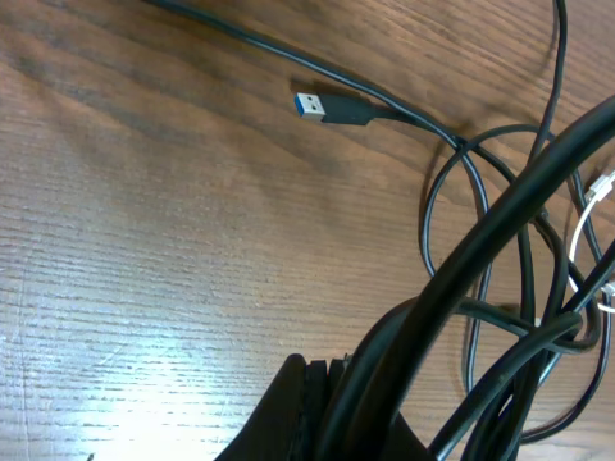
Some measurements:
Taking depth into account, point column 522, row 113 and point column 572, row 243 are 10.9 centimeters apart.
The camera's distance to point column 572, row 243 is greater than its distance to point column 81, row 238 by 11.3 centimeters.
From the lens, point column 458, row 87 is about 24.1 centimeters away.
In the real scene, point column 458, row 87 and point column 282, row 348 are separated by 18.1 centimeters, point to point.
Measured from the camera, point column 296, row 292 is 22.5 centimeters away.
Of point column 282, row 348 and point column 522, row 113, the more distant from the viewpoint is point column 522, row 113.
